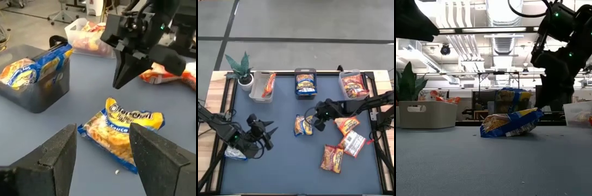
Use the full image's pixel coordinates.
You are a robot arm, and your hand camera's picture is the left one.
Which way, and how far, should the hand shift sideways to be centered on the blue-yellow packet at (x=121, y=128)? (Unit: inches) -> 1.8in right or so.
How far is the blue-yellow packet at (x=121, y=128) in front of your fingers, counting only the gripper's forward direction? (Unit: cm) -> It's 16.7cm.
